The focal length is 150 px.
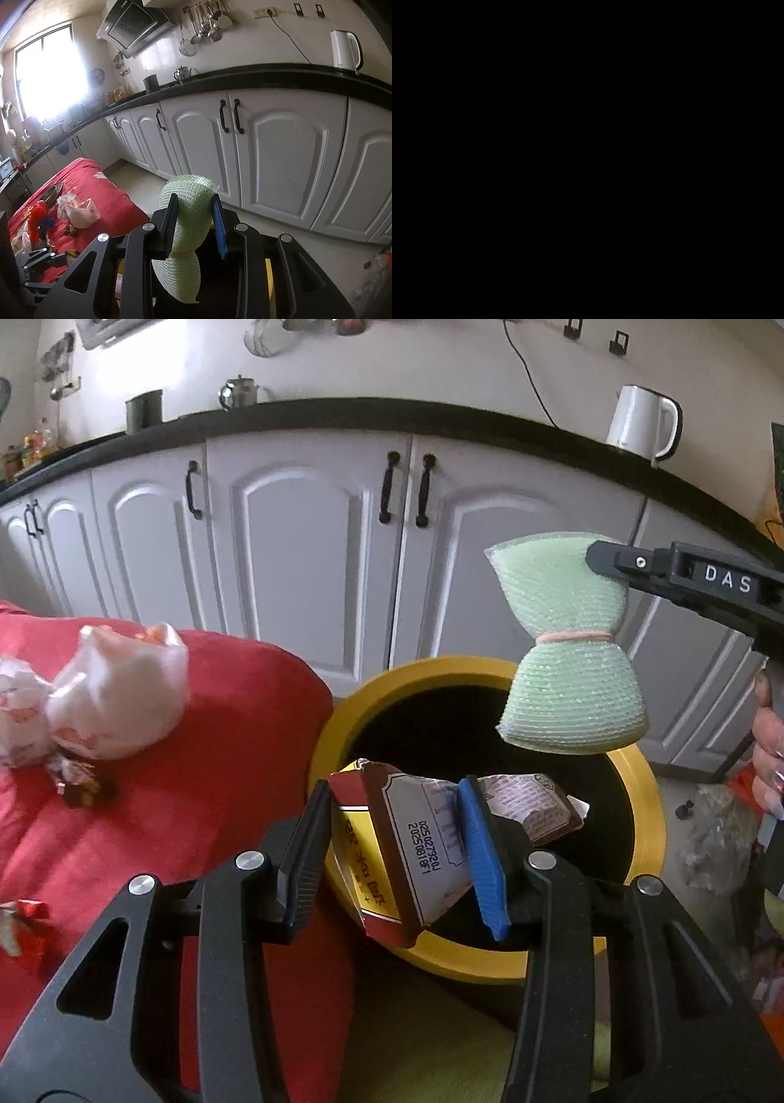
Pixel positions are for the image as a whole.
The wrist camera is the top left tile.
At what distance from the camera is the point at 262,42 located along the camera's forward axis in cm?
64.6

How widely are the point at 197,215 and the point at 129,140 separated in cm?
135.6

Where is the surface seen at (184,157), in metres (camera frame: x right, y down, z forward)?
(-0.061, -0.022, 0.854)

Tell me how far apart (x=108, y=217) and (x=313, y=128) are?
0.581 m

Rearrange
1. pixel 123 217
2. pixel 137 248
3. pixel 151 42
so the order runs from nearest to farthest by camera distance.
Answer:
pixel 137 248 < pixel 123 217 < pixel 151 42

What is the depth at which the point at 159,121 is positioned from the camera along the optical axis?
2.659ft

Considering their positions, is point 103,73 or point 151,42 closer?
point 151,42

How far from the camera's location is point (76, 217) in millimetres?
213

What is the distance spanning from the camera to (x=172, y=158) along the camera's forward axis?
950mm

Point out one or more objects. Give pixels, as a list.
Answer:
- pale green mesh scrubber [189, 211]

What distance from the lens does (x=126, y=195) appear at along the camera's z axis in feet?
1.141

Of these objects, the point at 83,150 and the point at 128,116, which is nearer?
the point at 128,116

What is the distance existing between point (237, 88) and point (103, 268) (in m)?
0.507

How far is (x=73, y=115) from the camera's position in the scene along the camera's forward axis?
1567 millimetres

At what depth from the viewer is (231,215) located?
0.093 m

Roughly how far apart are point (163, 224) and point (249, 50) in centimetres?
107.8

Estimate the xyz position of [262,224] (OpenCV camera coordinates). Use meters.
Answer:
(0.360, 0.340, 0.694)

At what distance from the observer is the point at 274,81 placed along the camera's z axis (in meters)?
0.332
